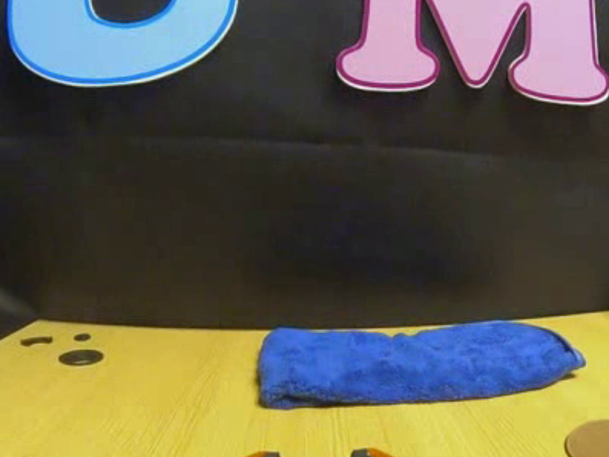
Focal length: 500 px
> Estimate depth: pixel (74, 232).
Approximately 58.7 centimetres.
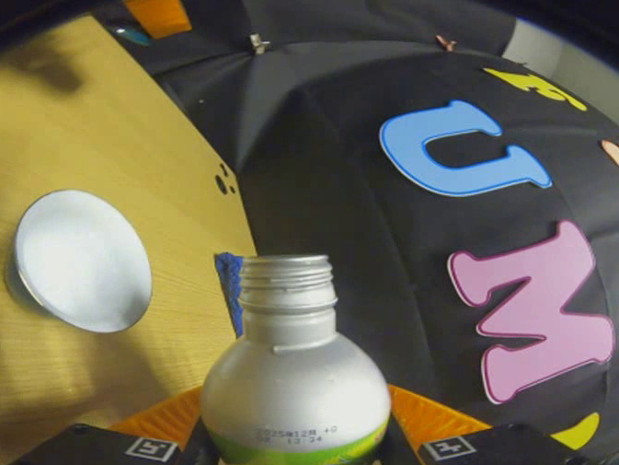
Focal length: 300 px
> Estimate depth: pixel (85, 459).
Approximately 4.1 centimetres.
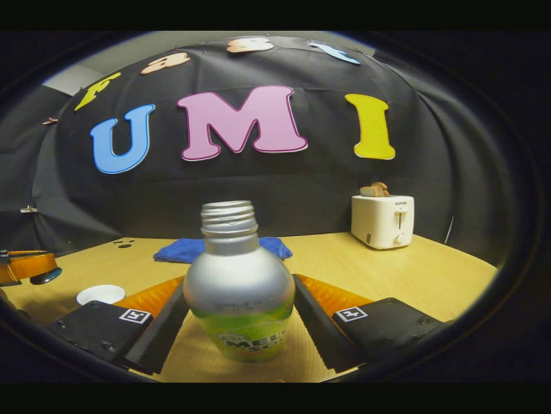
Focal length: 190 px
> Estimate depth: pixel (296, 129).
Approximately 53.2 centimetres.
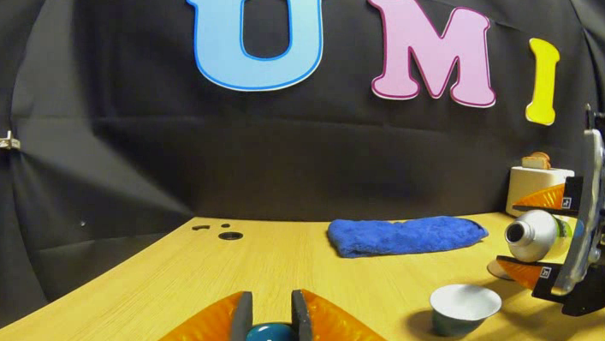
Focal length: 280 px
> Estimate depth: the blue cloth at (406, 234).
Approximately 53.2 centimetres.
